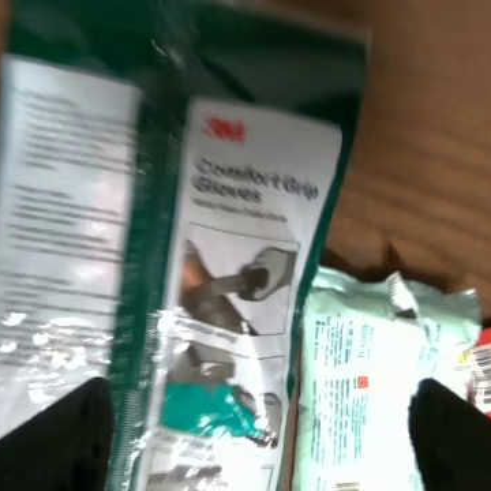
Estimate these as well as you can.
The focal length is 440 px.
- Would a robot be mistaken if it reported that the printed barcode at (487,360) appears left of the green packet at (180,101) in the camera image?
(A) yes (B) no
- A
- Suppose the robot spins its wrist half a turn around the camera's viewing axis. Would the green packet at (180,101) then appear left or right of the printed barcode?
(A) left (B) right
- B
